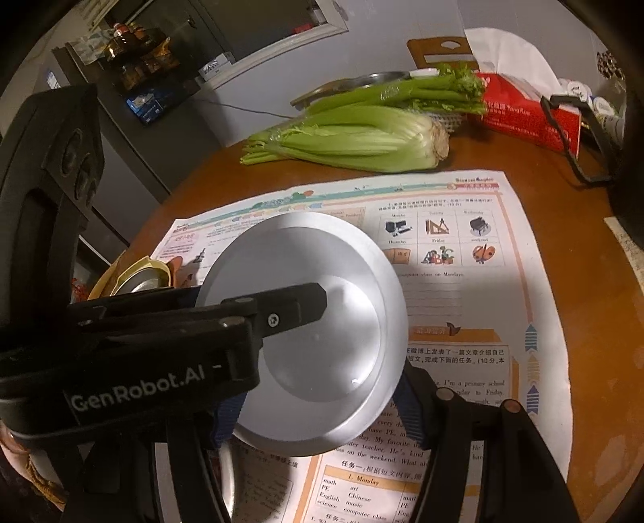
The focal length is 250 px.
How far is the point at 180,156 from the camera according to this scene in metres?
0.95

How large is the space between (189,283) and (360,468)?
0.885 feet

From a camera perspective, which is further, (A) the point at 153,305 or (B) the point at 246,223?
(B) the point at 246,223

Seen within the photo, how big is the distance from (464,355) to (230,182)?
18.52 inches

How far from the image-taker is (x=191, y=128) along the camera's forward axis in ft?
3.33

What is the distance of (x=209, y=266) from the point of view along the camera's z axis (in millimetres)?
277

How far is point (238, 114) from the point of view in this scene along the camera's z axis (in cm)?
112.2

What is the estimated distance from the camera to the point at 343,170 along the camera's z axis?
29.1 centimetres

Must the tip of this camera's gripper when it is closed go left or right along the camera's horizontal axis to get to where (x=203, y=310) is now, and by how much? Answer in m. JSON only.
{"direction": "left", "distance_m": 0.037}

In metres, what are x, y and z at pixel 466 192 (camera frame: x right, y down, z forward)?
(0.139, -0.083, 0.193)

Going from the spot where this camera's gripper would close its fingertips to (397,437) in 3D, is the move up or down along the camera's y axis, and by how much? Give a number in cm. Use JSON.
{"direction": "down", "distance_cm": 5.0}

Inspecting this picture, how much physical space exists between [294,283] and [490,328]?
0.408 feet

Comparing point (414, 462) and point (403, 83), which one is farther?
point (403, 83)

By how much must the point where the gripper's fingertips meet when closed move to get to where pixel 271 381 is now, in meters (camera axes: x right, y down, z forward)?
(-0.029, 0.022, 0.004)

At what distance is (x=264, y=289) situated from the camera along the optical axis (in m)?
0.14

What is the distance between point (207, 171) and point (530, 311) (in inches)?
28.36

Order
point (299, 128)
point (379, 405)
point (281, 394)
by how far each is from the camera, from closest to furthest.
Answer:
point (379, 405) < point (281, 394) < point (299, 128)

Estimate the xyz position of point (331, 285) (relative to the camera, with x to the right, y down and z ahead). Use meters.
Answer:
(0.007, 0.002, 0.137)

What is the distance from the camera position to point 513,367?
0.10 m

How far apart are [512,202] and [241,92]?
1.41 m

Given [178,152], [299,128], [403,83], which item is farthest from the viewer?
[178,152]

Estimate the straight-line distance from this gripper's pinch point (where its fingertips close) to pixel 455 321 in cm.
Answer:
8.5

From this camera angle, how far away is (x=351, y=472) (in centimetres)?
10.8

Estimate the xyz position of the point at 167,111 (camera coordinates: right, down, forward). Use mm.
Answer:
(-673, -749, 739)

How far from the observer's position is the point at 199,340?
0.05 m

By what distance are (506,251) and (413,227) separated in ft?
0.27

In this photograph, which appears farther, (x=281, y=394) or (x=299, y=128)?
(x=299, y=128)
